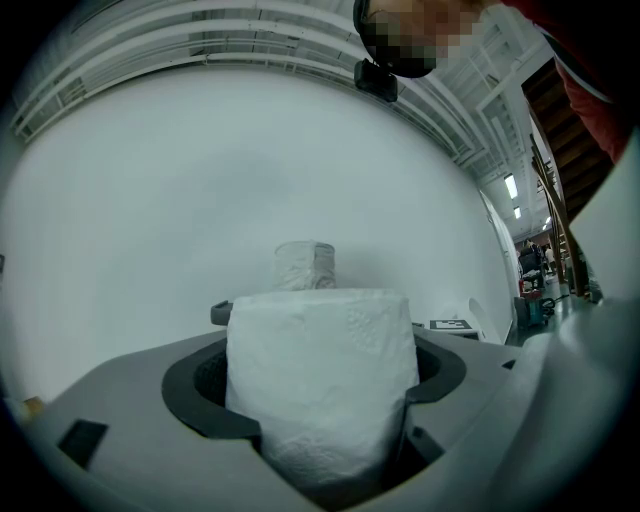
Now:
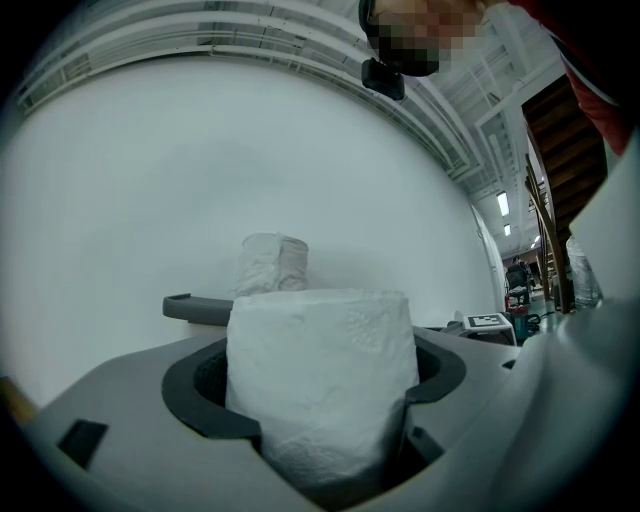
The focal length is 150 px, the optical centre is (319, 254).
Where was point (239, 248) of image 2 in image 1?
[267, 254]
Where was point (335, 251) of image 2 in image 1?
[354, 250]
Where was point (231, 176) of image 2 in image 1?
[250, 186]
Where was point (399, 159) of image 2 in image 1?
[404, 152]
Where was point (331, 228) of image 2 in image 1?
[349, 228]
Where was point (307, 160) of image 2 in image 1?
[319, 163]
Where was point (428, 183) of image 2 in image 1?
[435, 173]
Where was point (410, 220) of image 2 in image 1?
[421, 213]
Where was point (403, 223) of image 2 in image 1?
[414, 217]
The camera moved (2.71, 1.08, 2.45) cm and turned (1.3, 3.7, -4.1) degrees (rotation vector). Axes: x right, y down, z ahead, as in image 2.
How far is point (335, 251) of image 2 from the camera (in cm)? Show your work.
Match in image 1: (354, 250)
Lens distortion: small
Without the rotation = (354, 250) rotated by (-1.3, -3.7, 4.1) degrees = (344, 256)
Disparity in x = 344 − 335 = 9 px, too small to triangulate
Depth ≈ 35.3 cm
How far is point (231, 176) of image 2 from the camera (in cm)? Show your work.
Match in image 1: (250, 186)
Lens distortion: too large to triangulate
Depth ≈ 29.6 cm
